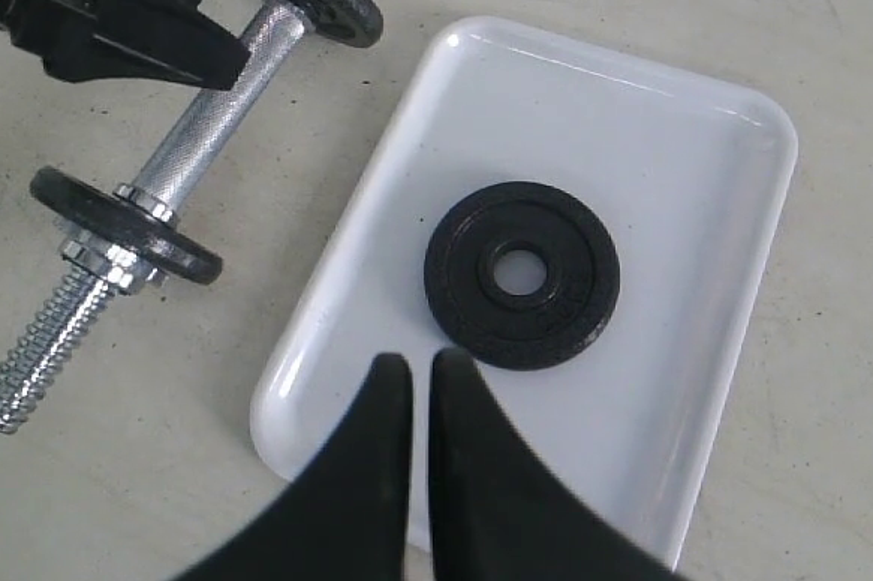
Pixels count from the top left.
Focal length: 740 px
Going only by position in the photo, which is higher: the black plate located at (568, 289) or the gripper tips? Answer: the black plate located at (568, 289)
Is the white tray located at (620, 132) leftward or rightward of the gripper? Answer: right
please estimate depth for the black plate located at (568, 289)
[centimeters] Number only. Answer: 35.0
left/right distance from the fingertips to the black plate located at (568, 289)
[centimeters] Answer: 7.2 to the right
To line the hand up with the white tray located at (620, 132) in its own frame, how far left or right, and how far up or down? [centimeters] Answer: 10.8 to the right and 2.8 down
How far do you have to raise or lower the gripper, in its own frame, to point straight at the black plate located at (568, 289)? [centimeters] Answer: 8.7 down
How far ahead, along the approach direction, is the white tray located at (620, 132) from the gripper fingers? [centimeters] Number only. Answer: 27.9
